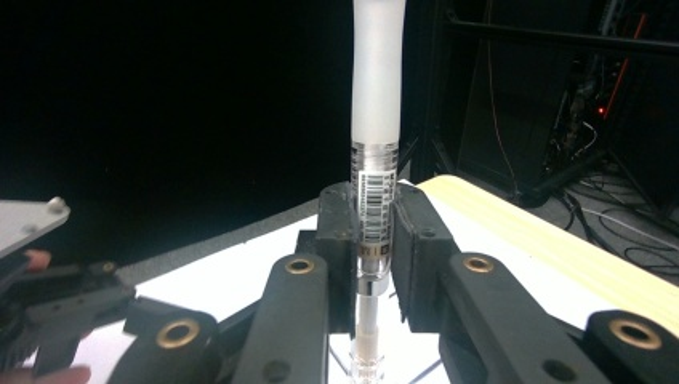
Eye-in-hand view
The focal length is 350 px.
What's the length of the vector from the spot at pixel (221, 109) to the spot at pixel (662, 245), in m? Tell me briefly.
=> Somewhere around 1.54 m.
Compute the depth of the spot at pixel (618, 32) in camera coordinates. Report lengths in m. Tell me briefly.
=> It's roughly 1.40 m from the lens.
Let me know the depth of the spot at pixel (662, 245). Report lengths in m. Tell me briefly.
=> Roughly 1.24 m from the viewpoint.
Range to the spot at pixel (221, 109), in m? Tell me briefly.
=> Somewhere near 0.87 m.
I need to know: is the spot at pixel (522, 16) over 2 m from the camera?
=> no
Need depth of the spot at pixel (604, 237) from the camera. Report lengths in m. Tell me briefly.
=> Approximately 1.28 m.
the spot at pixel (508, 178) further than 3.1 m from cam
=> no
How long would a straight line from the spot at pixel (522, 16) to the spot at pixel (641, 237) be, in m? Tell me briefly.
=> Close to 0.92 m.
